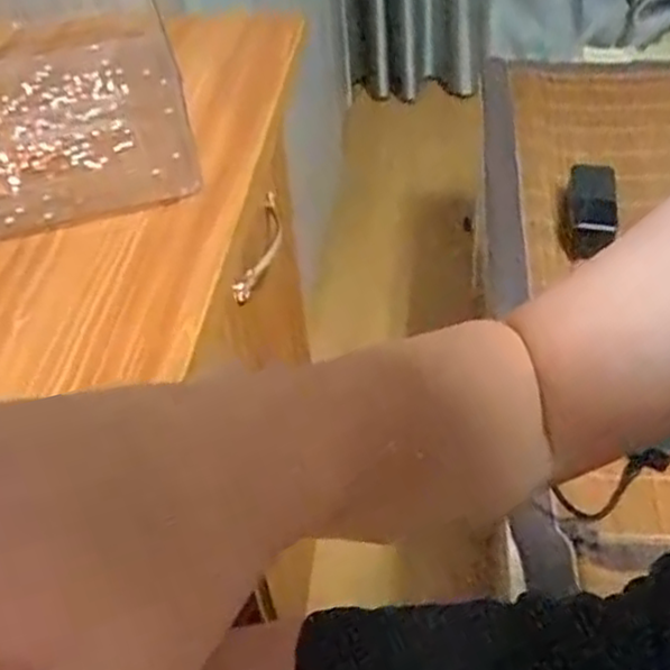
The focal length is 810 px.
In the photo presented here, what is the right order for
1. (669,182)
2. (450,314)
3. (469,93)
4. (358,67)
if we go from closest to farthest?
(669,182) < (450,314) < (358,67) < (469,93)

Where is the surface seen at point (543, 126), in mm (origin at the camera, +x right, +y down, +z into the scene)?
(273, -273, 1064)

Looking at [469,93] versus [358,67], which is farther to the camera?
[469,93]

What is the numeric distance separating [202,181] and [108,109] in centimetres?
15.7

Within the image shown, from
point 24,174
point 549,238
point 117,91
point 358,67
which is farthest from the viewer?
point 358,67

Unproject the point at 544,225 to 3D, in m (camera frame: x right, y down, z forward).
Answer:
(0.252, -0.132, 0.972)

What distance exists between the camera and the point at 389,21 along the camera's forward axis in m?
1.847

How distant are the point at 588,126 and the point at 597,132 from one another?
0.015m

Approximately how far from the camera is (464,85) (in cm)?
220.8

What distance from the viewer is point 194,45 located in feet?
2.236

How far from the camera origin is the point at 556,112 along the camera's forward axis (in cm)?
110.1

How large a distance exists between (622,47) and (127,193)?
64.54 inches

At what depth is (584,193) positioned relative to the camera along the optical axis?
100.8cm

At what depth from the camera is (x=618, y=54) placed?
1.823 metres

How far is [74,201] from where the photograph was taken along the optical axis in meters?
0.517

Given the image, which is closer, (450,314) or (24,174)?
(24,174)

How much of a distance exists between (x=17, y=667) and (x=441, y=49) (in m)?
2.114

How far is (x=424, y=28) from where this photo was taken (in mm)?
1972

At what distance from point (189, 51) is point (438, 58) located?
59.83 inches

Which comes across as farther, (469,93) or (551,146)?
(469,93)

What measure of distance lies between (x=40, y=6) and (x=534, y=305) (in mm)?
505

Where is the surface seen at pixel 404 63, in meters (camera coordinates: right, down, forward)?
(0.172, -0.667, 2.009)

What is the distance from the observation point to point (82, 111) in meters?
0.632
